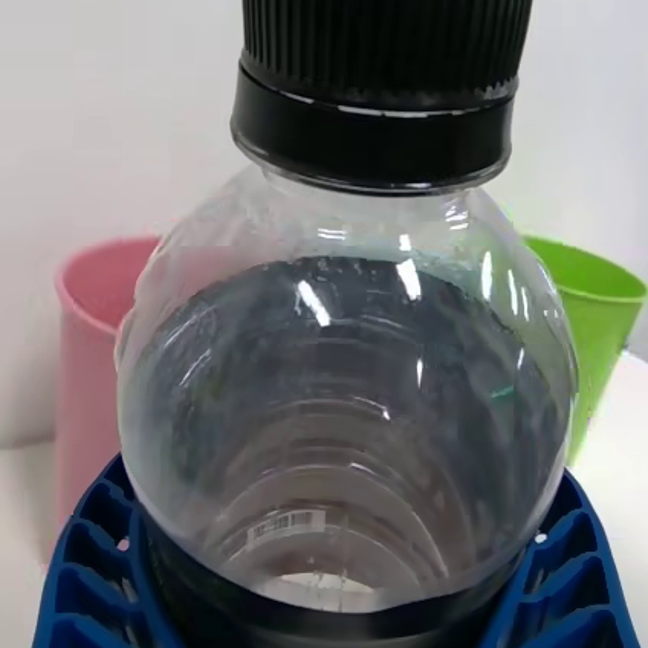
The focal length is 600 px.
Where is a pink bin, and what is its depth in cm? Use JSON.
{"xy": [97, 292], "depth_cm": 39.8}
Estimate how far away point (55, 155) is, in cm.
44.0
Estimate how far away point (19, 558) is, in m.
0.417
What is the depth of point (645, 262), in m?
0.897
